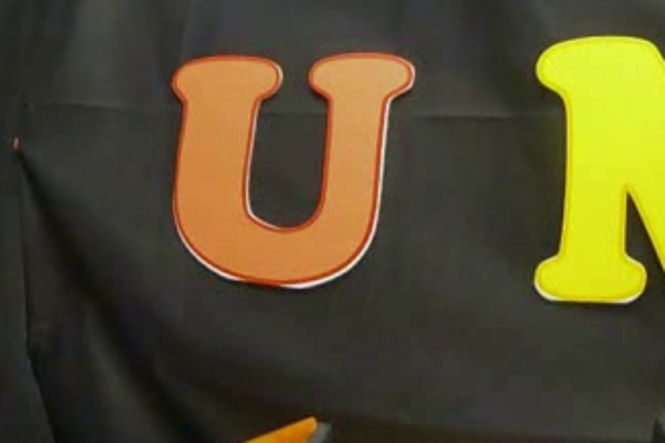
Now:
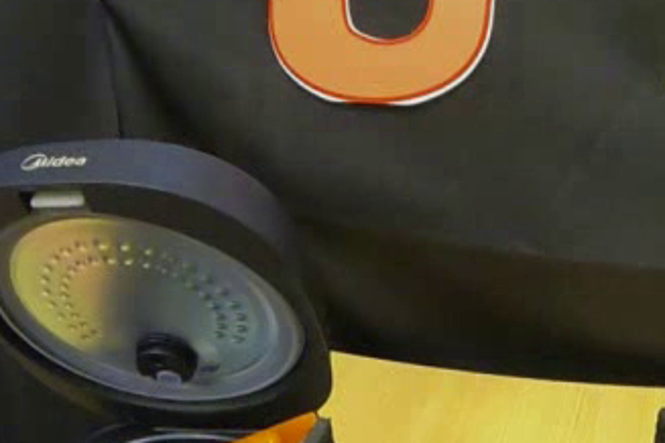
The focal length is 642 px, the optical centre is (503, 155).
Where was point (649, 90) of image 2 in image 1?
[516, 284]
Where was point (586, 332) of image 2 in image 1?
out of view
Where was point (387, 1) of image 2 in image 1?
[283, 191]
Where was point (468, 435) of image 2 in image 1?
out of view
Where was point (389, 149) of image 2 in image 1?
[279, 325]
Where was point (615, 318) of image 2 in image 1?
out of view
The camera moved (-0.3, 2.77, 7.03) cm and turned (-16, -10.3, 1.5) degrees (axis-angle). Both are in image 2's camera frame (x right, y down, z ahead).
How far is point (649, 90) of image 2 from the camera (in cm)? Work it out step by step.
Match in image 1: (516, 284)
Lens distortion: too large to triangulate
Depth by eye: about 54.1 cm
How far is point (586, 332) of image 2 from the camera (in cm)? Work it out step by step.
Match in image 1: out of view, so can't triangulate
Depth by eye: about 63.3 cm
